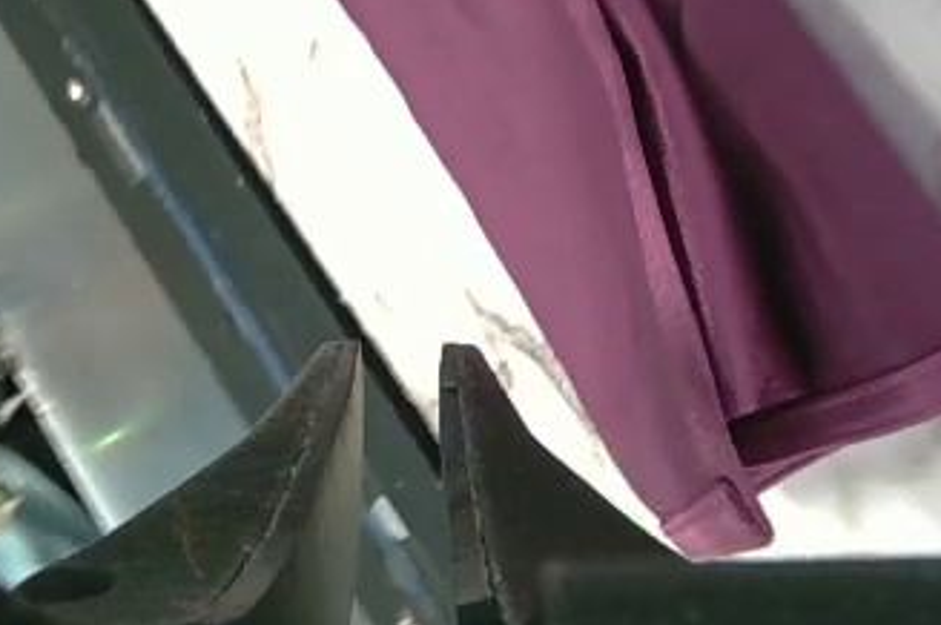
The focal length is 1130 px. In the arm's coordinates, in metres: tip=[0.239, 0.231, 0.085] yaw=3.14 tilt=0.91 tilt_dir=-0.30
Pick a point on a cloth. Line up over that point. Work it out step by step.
Cloth: at (747, 288)
Going straight down, the gripper lands at: (653, 225)
Error right in the picture ≈ 0.015 m
Error up in the picture ≈ -0.004 m
Picture right, in the arm's axes = (cos(yaw), sin(yaw)) = (cos(3.14), sin(3.14)) = (-1.000, 0.002)
Picture up, in the arm's axes = (-sin(yaw), cos(yaw)) = (-0.002, -1.000)
Move = error right × picture right + error up × picture up = 0.015 × (-1.000, 0.002) + (-0.004) × (-0.002, -1.000) = (-0.015, 0.004) m
New position = tip + move = (0.239, 0.231) + (-0.015, 0.004) = (0.224, 0.235) m
Distance to move = √((-0.015)² + 0.004²) = 0.016 m
Lined up to begin with (within 0.02 m)? 0.016 < 0.02, so yes
